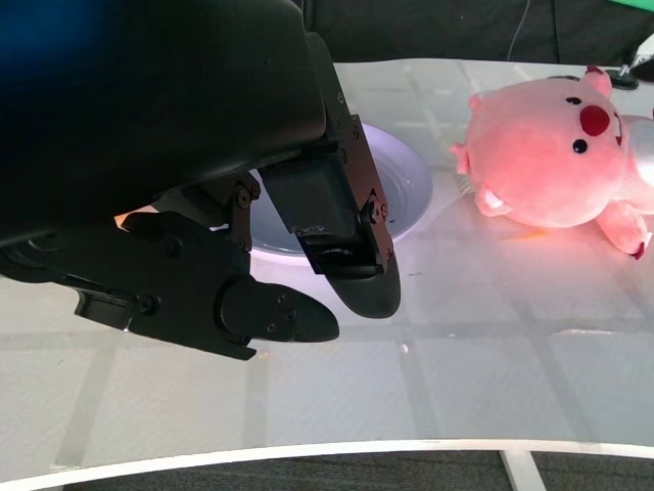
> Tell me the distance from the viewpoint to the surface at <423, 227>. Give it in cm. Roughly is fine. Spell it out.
Thirty-four centimetres
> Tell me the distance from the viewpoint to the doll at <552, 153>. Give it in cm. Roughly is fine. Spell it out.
Twenty-eight centimetres
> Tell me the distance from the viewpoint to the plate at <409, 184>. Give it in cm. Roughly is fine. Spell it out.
Thirty-five centimetres
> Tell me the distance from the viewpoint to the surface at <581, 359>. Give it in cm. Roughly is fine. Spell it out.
Twenty-five centimetres
